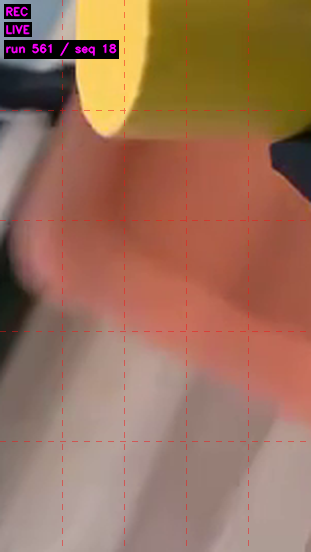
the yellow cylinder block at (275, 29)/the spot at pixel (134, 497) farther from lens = The spot at pixel (134, 497).
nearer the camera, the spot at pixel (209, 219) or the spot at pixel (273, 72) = The spot at pixel (273, 72).
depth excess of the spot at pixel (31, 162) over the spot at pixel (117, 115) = 17.2 cm.
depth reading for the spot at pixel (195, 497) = 26.3 cm.
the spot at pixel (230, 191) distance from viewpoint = 25.0 cm.
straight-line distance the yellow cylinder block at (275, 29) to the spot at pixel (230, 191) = 17.2 cm.
